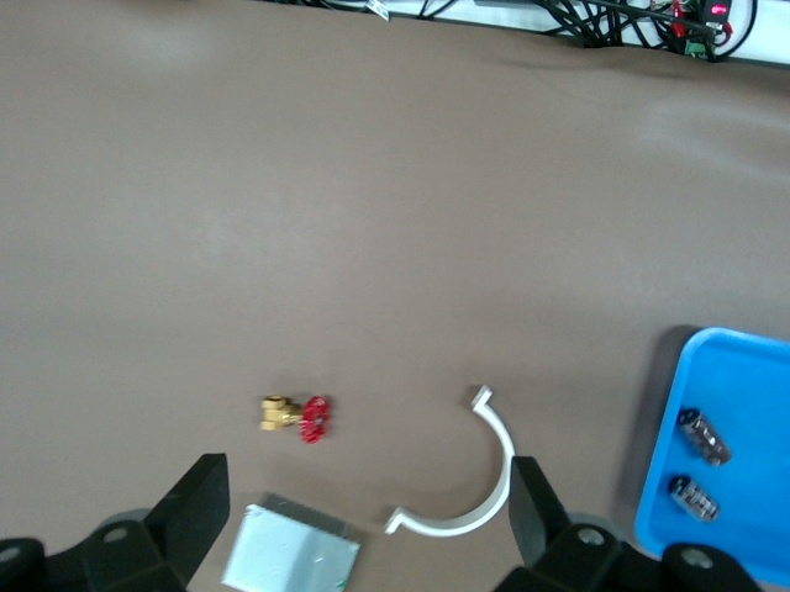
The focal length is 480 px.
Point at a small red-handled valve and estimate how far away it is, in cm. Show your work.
Location: (314, 419)
Edges: (308, 443), (320, 398)
Span in pixels = √((320 - 308)² + (443 - 398)²) = 47 px
Actual span ≈ 5.0 cm
Depth = focal length · actual span / span in pixels = 480 · 5.0 / 47 = 51.1 cm
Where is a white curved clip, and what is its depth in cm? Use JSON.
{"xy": [462, 524], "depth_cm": 54.4}
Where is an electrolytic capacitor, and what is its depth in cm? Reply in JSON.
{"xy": [706, 440], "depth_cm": 51.9}
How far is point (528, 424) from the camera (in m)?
0.550
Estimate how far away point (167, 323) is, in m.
0.555
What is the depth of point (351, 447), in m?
0.557
